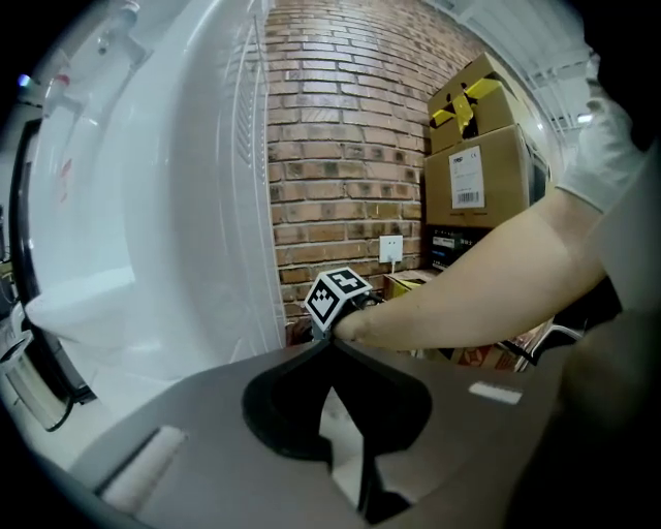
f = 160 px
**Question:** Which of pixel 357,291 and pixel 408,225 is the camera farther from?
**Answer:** Pixel 408,225.

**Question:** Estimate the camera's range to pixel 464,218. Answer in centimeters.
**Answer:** Roughly 32.7 centimetres.

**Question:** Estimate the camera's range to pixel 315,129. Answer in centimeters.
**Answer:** Roughly 37.7 centimetres.

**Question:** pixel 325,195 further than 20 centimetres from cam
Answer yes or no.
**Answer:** Yes.

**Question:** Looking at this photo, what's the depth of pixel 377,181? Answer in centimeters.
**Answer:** Roughly 44.4 centimetres.

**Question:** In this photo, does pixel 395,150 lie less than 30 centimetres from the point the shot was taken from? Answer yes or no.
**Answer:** No.

